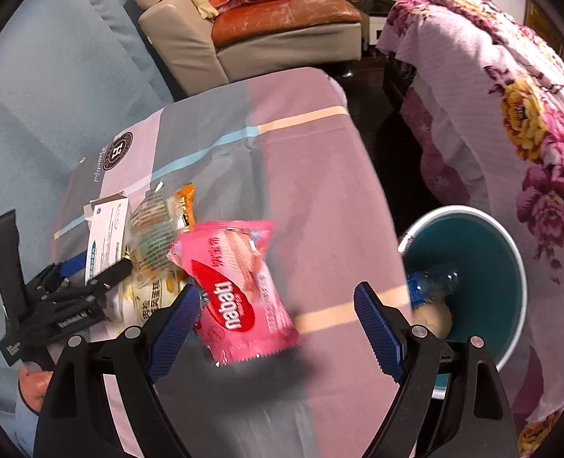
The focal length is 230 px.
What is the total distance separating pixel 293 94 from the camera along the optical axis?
25.8 centimetres

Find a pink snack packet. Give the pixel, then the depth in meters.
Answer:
(240, 284), 0.151 meters

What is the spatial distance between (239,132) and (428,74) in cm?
43.7

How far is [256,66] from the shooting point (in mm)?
805

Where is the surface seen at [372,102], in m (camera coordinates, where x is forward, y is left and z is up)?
(0.906, -0.441, 0.610)

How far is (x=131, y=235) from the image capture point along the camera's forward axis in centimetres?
19.4

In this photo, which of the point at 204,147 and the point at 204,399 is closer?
the point at 204,399

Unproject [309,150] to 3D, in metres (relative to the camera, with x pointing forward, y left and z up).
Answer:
(0.220, -0.029, 0.080)

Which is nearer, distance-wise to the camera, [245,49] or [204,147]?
[204,147]

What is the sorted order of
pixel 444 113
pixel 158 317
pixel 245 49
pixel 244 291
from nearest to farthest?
1. pixel 158 317
2. pixel 244 291
3. pixel 444 113
4. pixel 245 49

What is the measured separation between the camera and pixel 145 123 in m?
0.315

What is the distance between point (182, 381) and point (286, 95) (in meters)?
0.350

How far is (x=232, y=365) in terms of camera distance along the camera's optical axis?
16.4 cm

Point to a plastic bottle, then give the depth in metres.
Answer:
[433,282], 0.292 metres

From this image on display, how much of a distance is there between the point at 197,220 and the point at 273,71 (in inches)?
36.93

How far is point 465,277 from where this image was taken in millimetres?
282

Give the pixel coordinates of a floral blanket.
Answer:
[501, 101]

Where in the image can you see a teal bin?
(483,269)

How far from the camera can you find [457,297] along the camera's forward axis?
31.7 cm

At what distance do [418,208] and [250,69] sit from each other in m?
0.902

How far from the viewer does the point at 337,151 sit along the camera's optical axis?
0.214 metres
